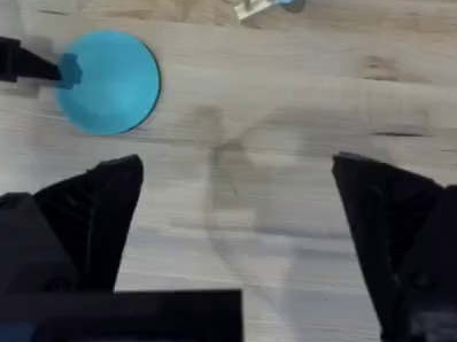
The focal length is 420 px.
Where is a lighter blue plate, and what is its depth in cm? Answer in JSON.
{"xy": [108, 90], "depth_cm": 46.3}
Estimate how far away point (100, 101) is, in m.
0.463
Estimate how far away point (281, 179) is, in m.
0.462
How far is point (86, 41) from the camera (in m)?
0.462
